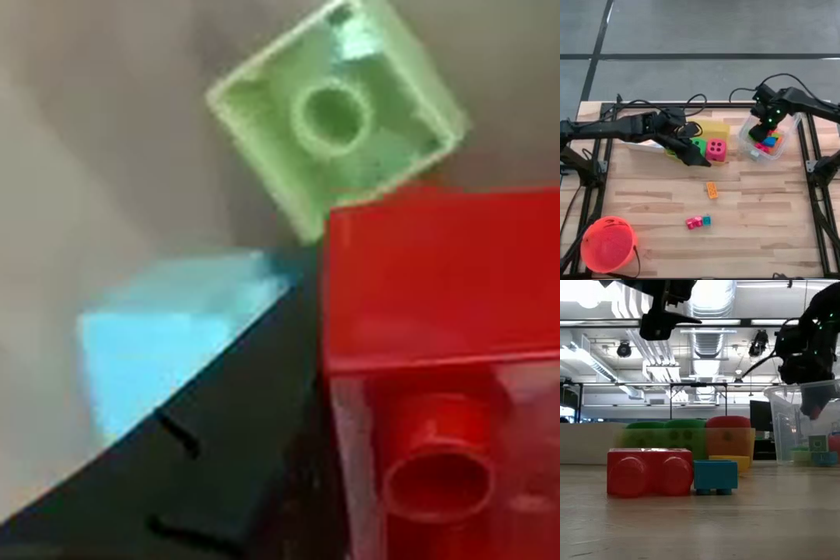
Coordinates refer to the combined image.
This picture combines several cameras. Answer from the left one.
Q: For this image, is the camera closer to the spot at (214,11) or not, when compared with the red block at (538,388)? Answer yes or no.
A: No
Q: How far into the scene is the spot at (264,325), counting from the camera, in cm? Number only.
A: 9.4
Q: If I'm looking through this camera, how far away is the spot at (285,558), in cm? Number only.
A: 7.1
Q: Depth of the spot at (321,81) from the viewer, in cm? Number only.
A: 18.2
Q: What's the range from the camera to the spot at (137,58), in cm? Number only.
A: 21.9
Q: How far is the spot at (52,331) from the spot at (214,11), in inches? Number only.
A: 3.2
